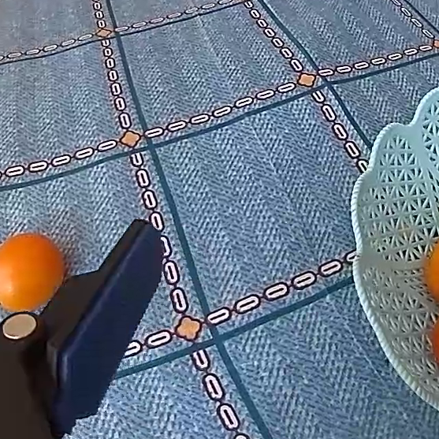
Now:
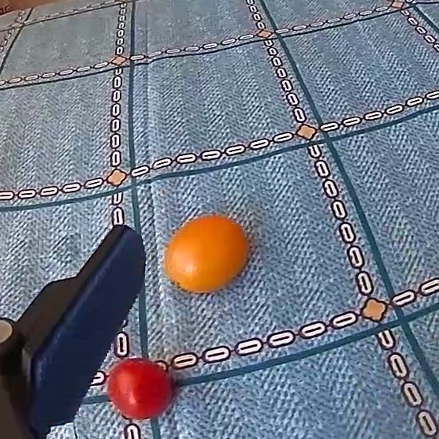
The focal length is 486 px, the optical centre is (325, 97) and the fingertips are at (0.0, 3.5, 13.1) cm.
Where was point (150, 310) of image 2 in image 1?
out of view
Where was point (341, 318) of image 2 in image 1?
[156, 336]
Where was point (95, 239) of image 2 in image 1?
out of view
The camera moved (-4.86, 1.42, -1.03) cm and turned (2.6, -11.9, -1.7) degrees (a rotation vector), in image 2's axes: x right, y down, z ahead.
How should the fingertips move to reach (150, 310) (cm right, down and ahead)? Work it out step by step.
Match in image 1: out of view, so can't triangulate
Depth ≈ 21.4 cm
Right of the camera ≈ -8.7 cm
Down from the camera ≈ 10.6 cm
Offset = (right, down, depth) - fingertips = (-8.7, 10.6, 21.4) - (0.0, 3.5, 13.1) = (-8.7, 7.1, 8.3) cm
Between the fingers? no
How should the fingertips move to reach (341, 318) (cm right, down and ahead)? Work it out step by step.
Match in image 1: (156, 336)
Lens distortion: too large to triangulate
Depth ≈ 21.7 cm
Right of the camera ≈ 0.8 cm
Down from the camera ≈ 10.6 cm
Offset = (right, down, depth) - fingertips = (0.8, 10.6, 21.7) - (0.0, 3.5, 13.1) = (0.8, 7.1, 8.6) cm
Between the fingers? no
